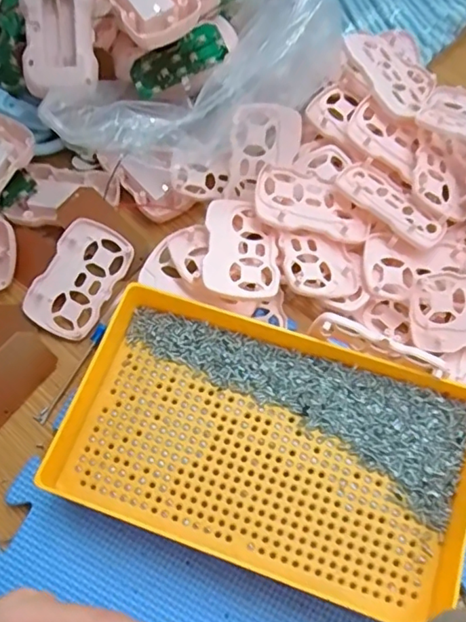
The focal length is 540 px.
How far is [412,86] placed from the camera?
48.5 centimetres

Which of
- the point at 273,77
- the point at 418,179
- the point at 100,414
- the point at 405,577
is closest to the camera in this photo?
the point at 405,577

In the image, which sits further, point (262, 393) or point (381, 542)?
point (262, 393)

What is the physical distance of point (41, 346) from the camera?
1.255 feet

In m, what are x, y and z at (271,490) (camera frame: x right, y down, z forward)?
(0.024, 0.113, 0.333)

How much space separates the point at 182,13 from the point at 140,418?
29.2 centimetres

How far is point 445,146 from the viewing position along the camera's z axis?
0.464 meters

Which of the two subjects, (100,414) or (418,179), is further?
(418,179)

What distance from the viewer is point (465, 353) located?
0.386m

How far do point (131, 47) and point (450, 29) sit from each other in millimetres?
286

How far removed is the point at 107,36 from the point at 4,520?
37.2 centimetres

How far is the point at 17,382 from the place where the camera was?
0.371 m

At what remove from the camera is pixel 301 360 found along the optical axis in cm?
36.4

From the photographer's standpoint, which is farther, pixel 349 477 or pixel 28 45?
pixel 28 45

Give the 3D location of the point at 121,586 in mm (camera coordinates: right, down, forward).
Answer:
(-69, 169, 317)

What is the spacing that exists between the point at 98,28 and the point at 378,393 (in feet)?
1.141

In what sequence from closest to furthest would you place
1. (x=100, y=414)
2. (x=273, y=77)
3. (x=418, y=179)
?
1. (x=100, y=414)
2. (x=273, y=77)
3. (x=418, y=179)

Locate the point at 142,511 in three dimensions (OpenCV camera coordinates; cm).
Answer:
(-5.6, 12.5, 32.5)

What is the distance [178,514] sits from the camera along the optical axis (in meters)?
0.325

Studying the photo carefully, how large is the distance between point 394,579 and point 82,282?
0.292 meters

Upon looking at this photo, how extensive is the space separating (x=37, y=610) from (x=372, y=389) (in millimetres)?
233

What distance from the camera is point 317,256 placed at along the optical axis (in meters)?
0.402

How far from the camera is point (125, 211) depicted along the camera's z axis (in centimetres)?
44.3
